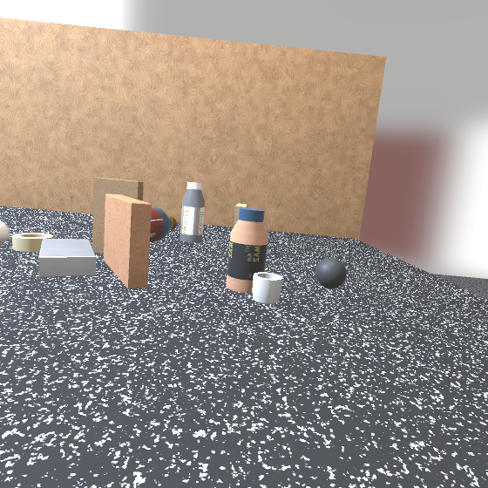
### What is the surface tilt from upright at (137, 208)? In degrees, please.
1°

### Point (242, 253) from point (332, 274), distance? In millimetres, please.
121 mm

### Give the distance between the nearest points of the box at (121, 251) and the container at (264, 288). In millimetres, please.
114 mm

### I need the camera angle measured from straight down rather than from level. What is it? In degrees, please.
81°

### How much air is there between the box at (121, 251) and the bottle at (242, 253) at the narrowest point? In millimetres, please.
91 mm

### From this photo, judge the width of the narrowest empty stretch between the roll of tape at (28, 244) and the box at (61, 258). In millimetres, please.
24 mm

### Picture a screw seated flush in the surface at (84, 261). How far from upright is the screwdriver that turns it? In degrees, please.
89°

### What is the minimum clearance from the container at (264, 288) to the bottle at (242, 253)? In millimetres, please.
8 mm

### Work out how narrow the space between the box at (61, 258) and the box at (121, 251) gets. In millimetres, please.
17 mm

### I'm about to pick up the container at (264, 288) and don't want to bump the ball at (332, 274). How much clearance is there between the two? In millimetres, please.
78 mm

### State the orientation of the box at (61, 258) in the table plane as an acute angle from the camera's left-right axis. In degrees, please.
63°

